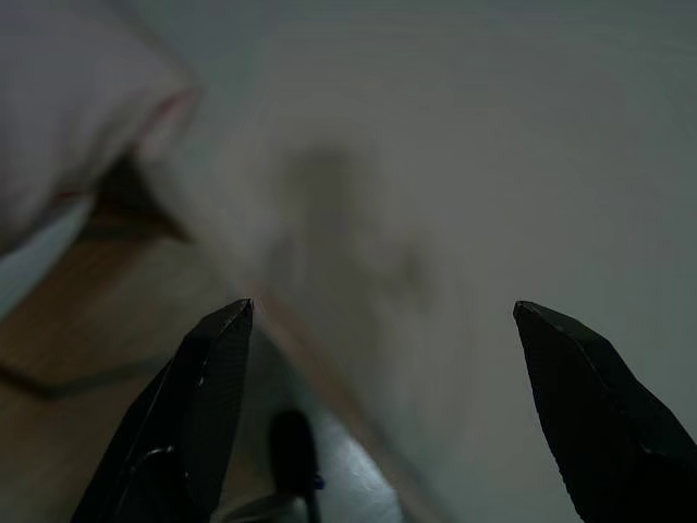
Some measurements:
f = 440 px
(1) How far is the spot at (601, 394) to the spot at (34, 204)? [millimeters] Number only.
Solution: 378
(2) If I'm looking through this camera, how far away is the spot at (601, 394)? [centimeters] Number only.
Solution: 7
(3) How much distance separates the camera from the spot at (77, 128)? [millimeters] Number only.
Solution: 300
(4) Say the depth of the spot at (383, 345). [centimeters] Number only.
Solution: 29
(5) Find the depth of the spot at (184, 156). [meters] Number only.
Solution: 0.31
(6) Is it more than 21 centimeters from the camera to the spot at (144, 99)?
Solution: yes
